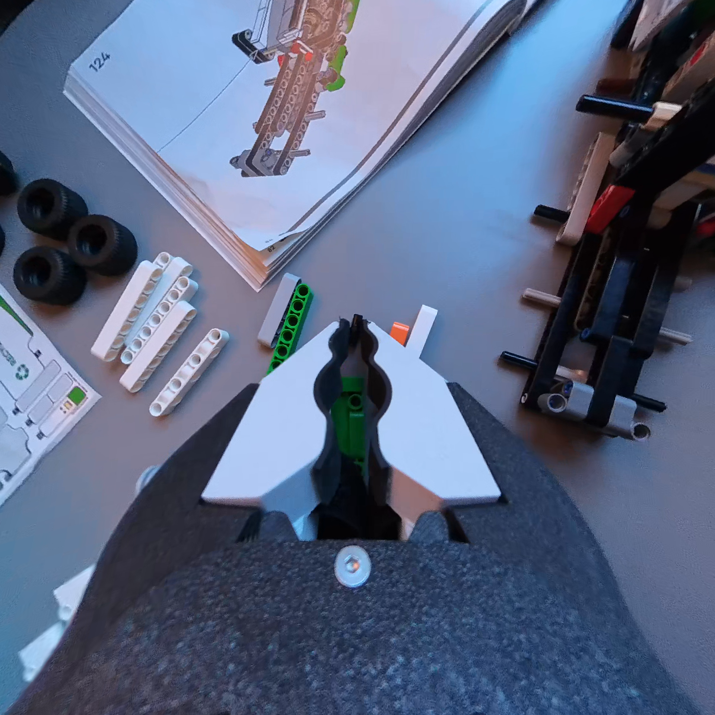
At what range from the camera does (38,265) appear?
0.538ft

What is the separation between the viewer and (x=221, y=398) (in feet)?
0.520

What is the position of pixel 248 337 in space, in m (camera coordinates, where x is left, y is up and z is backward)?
(0.058, 0.011, -0.159)

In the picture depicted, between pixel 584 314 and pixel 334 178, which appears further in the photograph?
pixel 334 178

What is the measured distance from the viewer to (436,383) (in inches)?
3.80

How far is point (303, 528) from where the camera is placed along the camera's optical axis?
0.429 ft

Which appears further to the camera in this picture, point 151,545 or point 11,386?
point 11,386

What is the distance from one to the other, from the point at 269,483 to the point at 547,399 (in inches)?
4.34

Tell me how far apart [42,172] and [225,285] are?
135 mm

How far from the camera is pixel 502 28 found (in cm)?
14.5

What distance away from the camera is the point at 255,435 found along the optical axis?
7.8cm

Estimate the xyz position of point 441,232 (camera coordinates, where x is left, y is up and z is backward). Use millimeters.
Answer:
(-43, 64, -153)

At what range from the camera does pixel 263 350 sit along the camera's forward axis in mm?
158

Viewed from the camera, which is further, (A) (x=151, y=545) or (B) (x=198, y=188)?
(B) (x=198, y=188)

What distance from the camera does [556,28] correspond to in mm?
154

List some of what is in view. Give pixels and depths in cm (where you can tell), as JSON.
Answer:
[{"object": "small black pin", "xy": [355, 333]}, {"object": "green beam", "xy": [293, 329], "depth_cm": 15.0}, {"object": "open instruction book", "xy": [251, 127], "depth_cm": 16.3}, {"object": "grey beam", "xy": [279, 309], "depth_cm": 15.1}]

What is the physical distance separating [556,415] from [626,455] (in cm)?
4.5

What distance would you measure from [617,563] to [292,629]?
0.165 m
